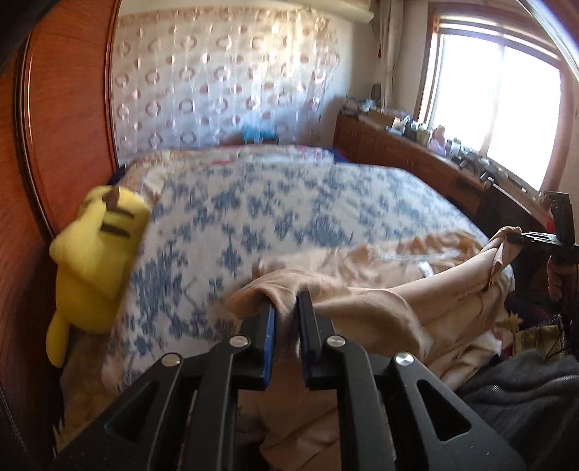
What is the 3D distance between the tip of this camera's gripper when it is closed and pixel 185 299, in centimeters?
12.6

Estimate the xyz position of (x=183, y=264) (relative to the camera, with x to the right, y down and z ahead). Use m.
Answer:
(-0.120, 0.027, 0.235)

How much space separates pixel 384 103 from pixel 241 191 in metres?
2.23

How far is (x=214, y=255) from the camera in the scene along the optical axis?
0.25m

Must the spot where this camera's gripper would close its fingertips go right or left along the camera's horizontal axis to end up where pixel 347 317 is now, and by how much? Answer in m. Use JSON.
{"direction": "right", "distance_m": 0.039}

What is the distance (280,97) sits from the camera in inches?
72.58

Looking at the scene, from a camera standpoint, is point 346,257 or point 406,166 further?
point 406,166

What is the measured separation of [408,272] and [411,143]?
167.1 cm

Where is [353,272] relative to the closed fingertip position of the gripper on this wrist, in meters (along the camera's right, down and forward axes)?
(0.071, -0.001, 0.098)

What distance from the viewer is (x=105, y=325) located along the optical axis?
27.0 cm

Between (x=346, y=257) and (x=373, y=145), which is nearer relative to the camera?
(x=346, y=257)

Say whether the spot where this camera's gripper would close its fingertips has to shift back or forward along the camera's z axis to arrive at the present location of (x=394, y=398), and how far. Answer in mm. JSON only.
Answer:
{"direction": "back", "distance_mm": 81}

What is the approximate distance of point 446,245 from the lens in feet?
0.98

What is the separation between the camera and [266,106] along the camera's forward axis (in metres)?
1.87

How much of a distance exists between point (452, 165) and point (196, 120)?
213.0 cm

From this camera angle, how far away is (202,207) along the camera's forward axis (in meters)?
0.33

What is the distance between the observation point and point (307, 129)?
2.13m

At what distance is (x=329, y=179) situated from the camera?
46.3 centimetres

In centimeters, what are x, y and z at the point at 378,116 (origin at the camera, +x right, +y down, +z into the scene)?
(83.3, -114.4, 168.9)

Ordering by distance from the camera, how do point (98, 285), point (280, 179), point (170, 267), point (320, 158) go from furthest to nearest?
point (320, 158)
point (280, 179)
point (98, 285)
point (170, 267)

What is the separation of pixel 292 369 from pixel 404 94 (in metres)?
2.49

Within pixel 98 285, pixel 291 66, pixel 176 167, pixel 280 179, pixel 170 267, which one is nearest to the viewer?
pixel 170 267

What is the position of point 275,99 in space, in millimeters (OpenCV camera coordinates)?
(-118, -1375, 1844)

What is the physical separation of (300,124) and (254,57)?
858 mm

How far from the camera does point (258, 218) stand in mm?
323

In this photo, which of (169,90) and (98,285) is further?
(169,90)

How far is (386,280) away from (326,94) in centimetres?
233.5
